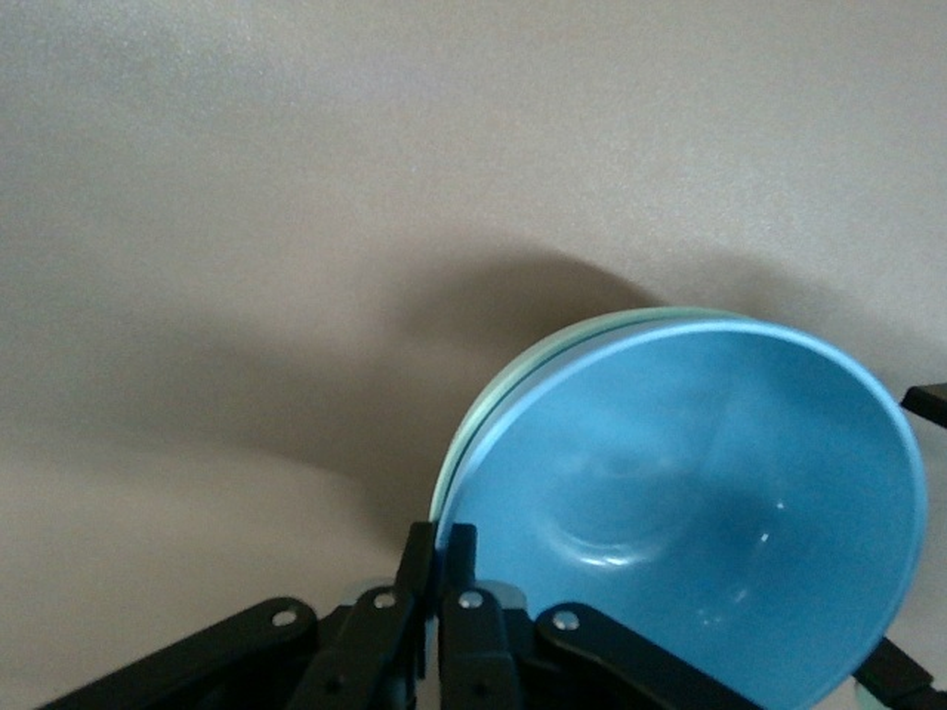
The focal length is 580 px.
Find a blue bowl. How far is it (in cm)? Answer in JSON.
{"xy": [699, 474], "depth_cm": 18.7}
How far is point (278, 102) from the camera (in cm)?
17.1
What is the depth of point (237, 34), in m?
0.164
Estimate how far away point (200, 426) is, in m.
0.201
